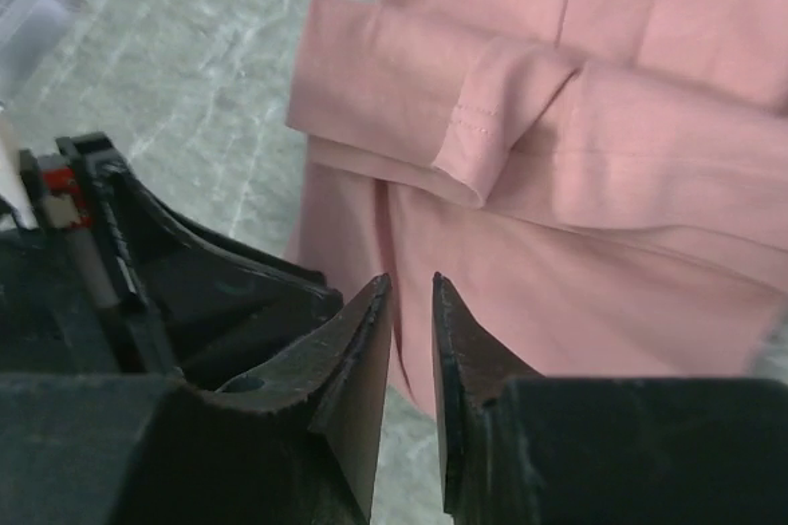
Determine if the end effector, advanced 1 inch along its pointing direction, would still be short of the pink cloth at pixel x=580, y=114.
Yep.

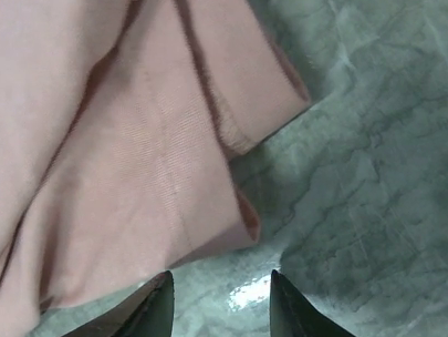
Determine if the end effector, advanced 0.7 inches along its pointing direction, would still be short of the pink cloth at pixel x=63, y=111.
Yep.

